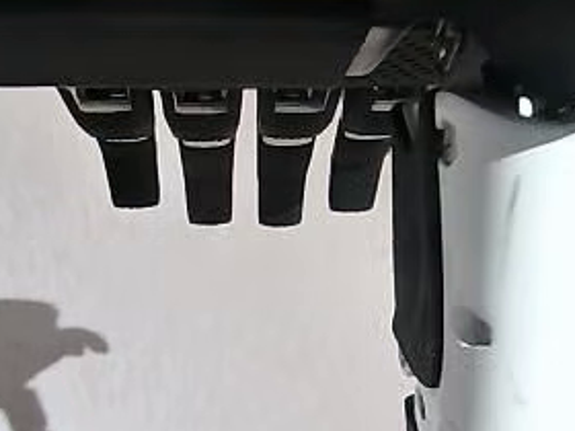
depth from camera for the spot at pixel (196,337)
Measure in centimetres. 65.3
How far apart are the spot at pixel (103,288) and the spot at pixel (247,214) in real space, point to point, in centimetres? 18.1
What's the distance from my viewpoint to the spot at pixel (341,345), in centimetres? 73.1
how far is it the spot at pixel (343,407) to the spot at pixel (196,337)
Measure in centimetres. 18.2
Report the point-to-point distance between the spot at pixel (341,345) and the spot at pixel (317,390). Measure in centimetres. 6.0
